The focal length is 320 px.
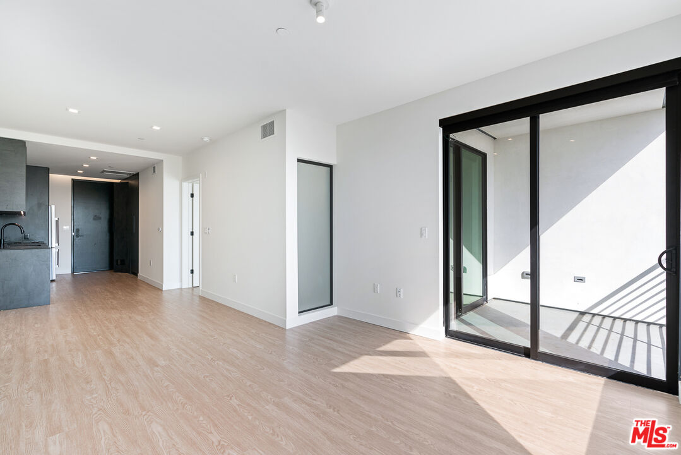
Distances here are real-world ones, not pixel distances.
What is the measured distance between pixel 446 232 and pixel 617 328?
165 centimetres

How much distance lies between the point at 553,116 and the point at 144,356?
14.8ft

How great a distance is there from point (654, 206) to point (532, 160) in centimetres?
95

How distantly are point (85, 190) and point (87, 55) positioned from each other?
7809 millimetres

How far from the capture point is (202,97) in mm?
3617

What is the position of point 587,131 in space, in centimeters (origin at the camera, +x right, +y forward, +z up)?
(217, 282, 85)

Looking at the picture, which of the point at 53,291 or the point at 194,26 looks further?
the point at 53,291

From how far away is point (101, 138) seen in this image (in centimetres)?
526

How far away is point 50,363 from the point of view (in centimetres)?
299

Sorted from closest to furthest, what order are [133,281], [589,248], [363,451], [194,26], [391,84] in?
[363,451], [194,26], [589,248], [391,84], [133,281]

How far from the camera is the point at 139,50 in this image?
2650mm

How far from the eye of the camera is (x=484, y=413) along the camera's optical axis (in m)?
2.18

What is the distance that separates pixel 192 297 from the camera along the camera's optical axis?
18.9 feet

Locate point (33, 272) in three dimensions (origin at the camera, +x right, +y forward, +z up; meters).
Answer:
(-4.91, 5.13, -0.71)

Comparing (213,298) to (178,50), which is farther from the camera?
(213,298)

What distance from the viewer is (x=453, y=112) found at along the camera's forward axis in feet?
11.4

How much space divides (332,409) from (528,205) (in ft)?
8.30

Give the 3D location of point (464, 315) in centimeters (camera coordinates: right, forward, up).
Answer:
(139, 360, -99)

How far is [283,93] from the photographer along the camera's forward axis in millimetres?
3537

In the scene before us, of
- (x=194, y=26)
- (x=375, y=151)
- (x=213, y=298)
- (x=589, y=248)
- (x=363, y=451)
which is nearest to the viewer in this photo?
(x=363, y=451)

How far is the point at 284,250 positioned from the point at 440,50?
2715 mm

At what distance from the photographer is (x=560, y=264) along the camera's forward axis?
2.95 metres

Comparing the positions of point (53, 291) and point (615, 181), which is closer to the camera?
point (615, 181)
